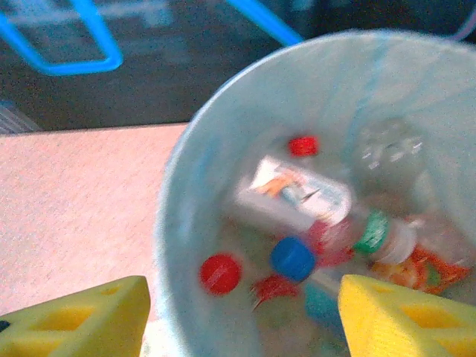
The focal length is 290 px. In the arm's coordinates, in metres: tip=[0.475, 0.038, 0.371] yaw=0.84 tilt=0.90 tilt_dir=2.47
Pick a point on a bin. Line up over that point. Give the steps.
Bin: at (186, 245)
Going straight down, the gripper lands at: (258, 307)
Error right in the picture ≈ -0.046 m
Error up in the picture ≈ 0.038 m
Picture right, in the arm's axes = (cos(yaw), sin(yaw)) = (cos(0.84), sin(0.84)) = (0.667, 0.745)
Picture up, in the arm's axes = (-sin(yaw), cos(yaw)) = (-0.745, 0.667)
Move = error right × picture right + error up × picture up = -0.046 × (0.667, 0.745) + 0.038 × (-0.745, 0.667) = (-0.059, -0.009) m
Target = tip + move = (0.475, 0.038) + (-0.059, -0.009) = (0.416, 0.029) m
Distance to move = √((-0.059)² + (-0.009)²) = 0.060 m
Lined up before the move (within 0.02 m)? 0.060 ≥ 0.02, so no
